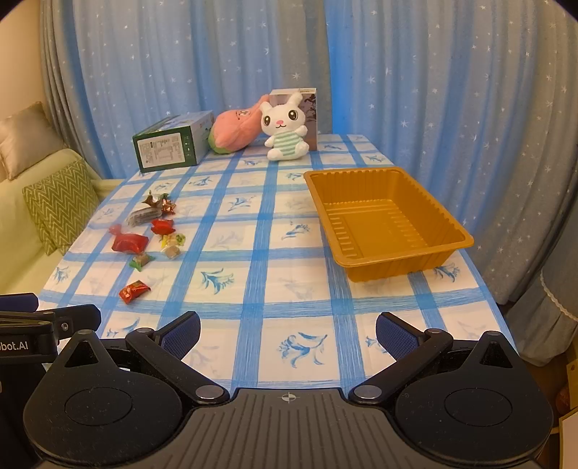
From where this photo was taken, how far away is the spot at column 476, row 127 (centimeters)? No need to be exact. Just the number.
76
Taking 280 cm as the threshold, is the spot at column 87, row 168 beyond it from the camera?
no
Please compute the straight-line distance between the spot at column 173, row 202 and the spot at column 503, row 213. Measure in centimeters. No need to be exact. Just the number.
129
Let me check the distance from the spot at column 476, row 127 to the spot at column 465, row 159. Measure in centimeters. No need to be exact. Just the number.
14
